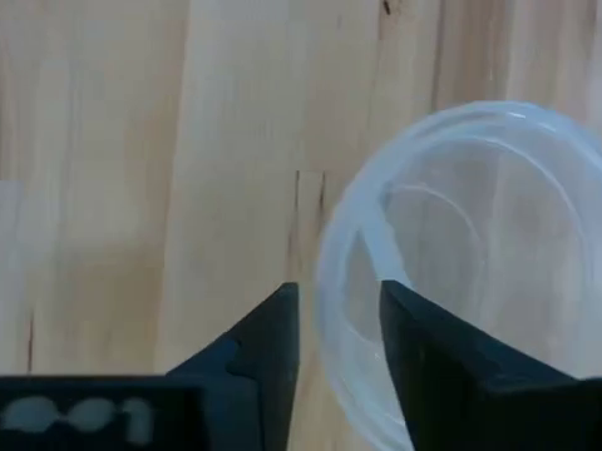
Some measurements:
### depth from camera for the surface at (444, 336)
It's roughly 7.2cm from the lens.

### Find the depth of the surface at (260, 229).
14.9cm, roughly.

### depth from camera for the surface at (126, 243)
Around 13.8cm.

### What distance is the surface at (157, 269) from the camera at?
It's about 14.1cm away.

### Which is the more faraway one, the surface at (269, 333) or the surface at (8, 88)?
Looks like the surface at (8, 88).

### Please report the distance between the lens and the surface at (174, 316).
14.3cm.

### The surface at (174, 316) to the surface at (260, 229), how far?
Estimated: 4.3cm.

